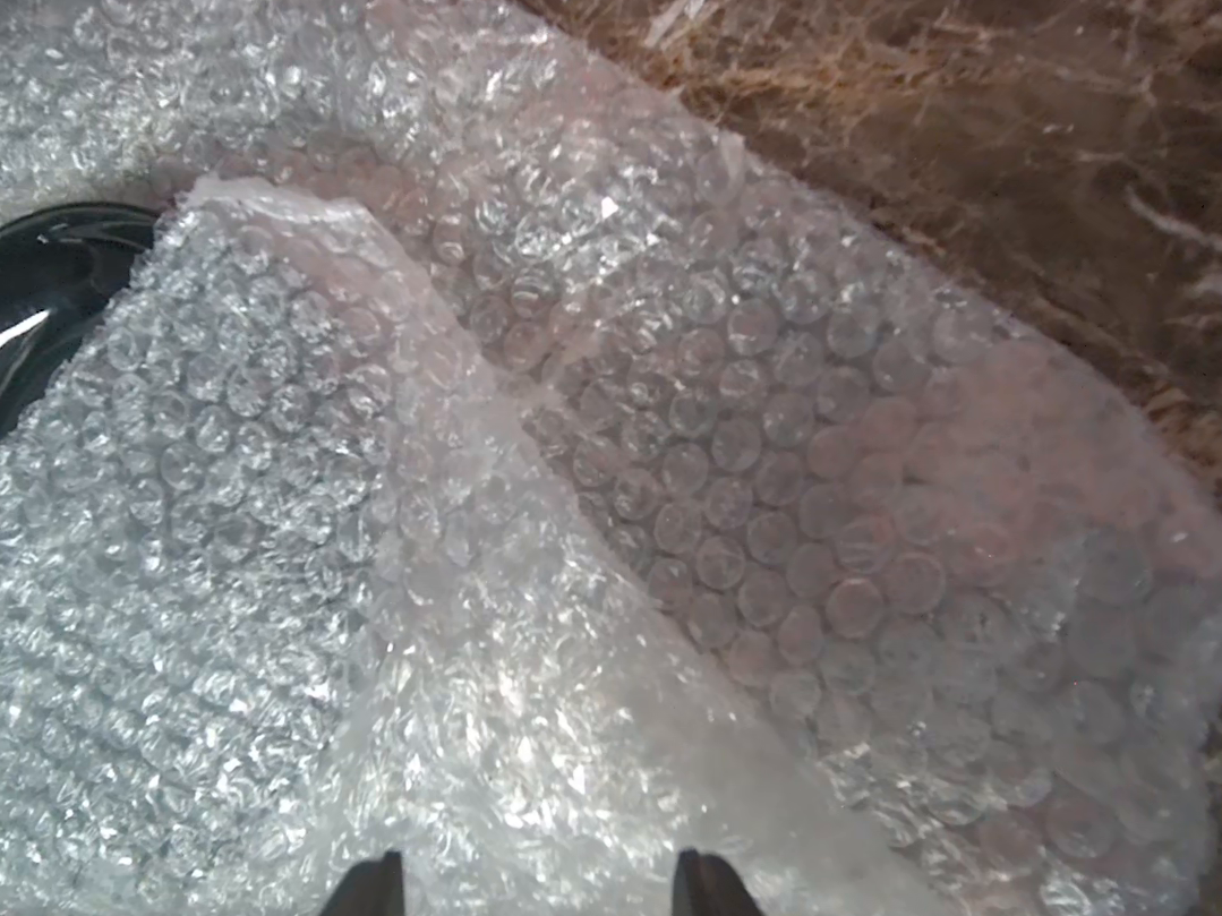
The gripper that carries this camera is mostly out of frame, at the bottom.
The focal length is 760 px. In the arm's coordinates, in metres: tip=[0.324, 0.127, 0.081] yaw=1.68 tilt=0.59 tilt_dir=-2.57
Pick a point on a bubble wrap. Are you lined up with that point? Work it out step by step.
Bubble wrap: pixel (639, 537)
Spot straight below the gripper: (610, 766)
Error right in the image ~ 0.004 m
Error up in the image ~ 0.041 m
Image right, in the arm's axes = (cos(yaw), sin(yaw)) = (cos(1.68), sin(1.68)) = (-0.109, 0.994)
Image up, in the arm's axes = (-sin(yaw), cos(yaw)) = (-0.994, -0.109)
Move = error right * image right + error up * image up = 0.004 * (-0.109, 0.994) + 0.041 * (-0.994, -0.109) = (-0.041, 0.000) m
New position = tip + move = (0.324, 0.127) + (-0.041, 0.000) = (0.283, 0.127) m
Distance to move = sqrt((-0.041)**2 + 0.000**2) = 0.041 m
Lined up (within 0.02 m)? 0.041 >= 0.02, so no
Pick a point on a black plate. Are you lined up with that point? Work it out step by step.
Black plate: pixel (11, 305)
Spot straight below the gripper: (610, 766)
Error right in the image ~ -0.143 m
Error up in the image ~ 0.091 m
Image right, in the arm's axes = (cos(yaw), sin(yaw)) = (cos(1.68), sin(1.68)) = (-0.109, 0.994)
Image up, in the arm's axes = (-sin(yaw), cos(yaw)) = (-0.994, -0.109)
Move = error right * image right + error up * image up = -0.143 * (-0.109, 0.994) + 0.091 * (-0.994, -0.109) = (-0.075, -0.152) m
New position = tip + move = (0.324, 0.127) + (-0.075, -0.152) = (0.249, -0.025) m
Distance to move = sqrt((-0.075)**2 + (-0.152)**2) = 0.169 m
Lined up (within 0.02 m)? 0.169 >= 0.02, so no
